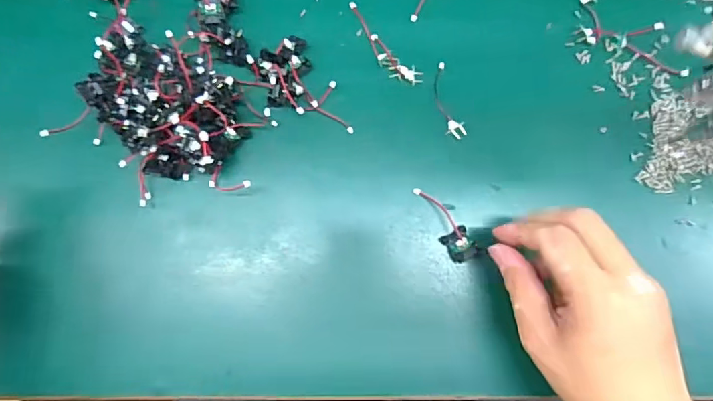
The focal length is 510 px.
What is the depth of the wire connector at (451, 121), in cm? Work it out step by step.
Endpoints: (437, 64), (461, 139)
Real size ≈ 6.5 cm
Apparent size = √((461 - 437)² + (139 - 64)²) = 79 px
Depth = focal length × real size / apparent size = 510 × 6.5 / 79 = 42.0 cm
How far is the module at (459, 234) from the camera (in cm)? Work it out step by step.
Endpoints: (413, 193), (493, 238)
Real size ≈ 7.2 cm
Apparent size = √((493 - 413)² + (238 - 193)²) = 92 px
Depth = focal length × real size / apparent size = 510 × 7.2 / 92 = 39.9 cm
